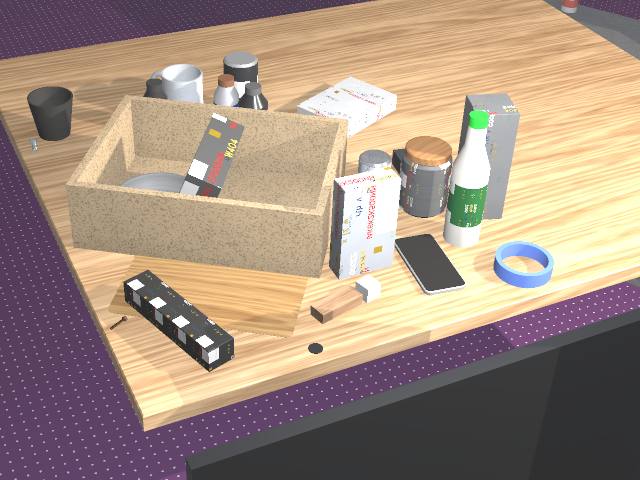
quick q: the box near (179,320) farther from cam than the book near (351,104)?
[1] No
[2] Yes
[1]

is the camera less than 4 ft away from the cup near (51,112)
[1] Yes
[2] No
[2]

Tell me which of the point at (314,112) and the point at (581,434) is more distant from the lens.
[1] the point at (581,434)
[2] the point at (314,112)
[2]

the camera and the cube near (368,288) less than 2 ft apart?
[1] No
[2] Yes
[1]

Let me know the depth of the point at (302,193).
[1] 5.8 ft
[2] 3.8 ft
[1]

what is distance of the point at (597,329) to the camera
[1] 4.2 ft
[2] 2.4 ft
[1]

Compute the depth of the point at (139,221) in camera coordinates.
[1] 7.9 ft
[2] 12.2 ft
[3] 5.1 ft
[3]

